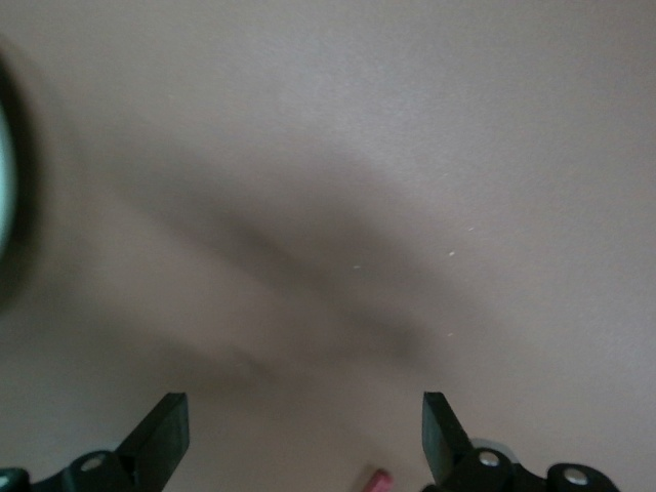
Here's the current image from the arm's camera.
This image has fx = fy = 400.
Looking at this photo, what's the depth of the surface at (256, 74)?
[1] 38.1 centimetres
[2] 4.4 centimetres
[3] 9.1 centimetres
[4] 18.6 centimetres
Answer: [4] 18.6 centimetres
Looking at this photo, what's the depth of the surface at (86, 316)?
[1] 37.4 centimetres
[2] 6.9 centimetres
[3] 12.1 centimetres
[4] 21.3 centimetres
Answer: [4] 21.3 centimetres
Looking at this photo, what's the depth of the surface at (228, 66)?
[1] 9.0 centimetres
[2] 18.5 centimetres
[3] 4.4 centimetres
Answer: [2] 18.5 centimetres
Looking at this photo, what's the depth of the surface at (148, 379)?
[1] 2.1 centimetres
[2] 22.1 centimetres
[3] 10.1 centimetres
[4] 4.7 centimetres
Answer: [2] 22.1 centimetres
